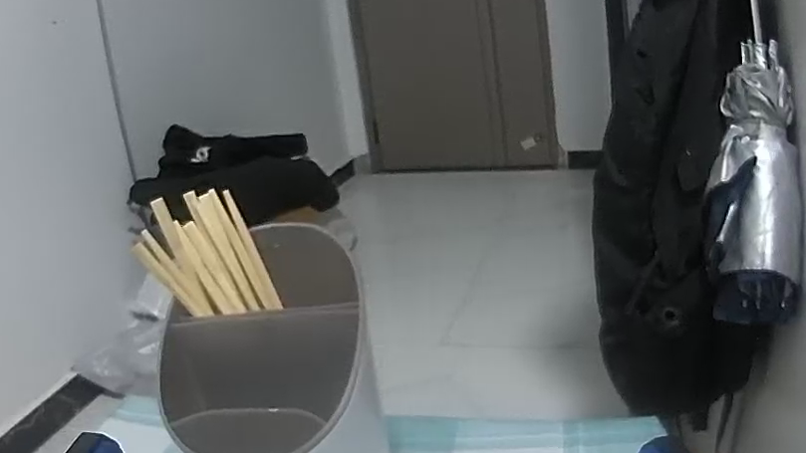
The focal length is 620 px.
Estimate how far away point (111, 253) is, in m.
1.392
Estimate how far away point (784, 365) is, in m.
0.455
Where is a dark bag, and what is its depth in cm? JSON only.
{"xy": [673, 359], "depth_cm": 52.0}
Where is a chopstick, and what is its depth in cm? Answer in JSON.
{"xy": [214, 269], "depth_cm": 32.7}
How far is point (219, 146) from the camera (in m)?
1.480
